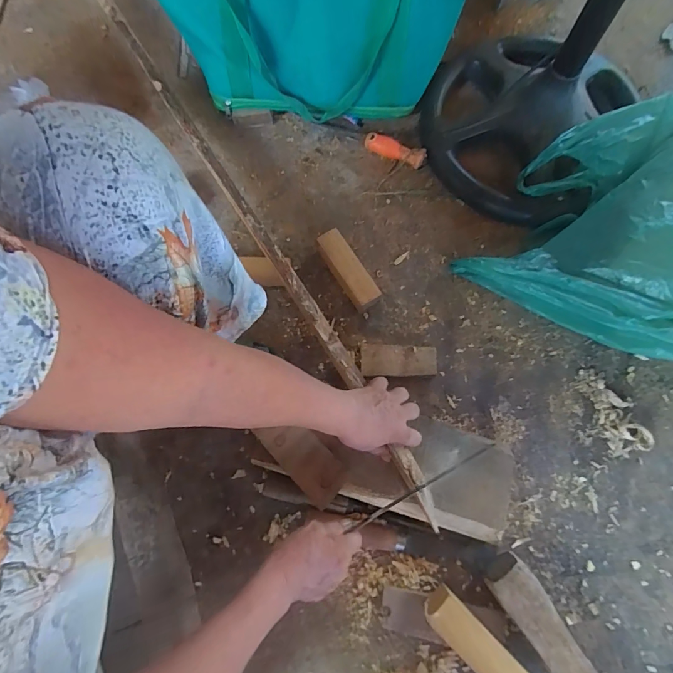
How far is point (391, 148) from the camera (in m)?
0.663
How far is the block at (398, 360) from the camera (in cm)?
58.9
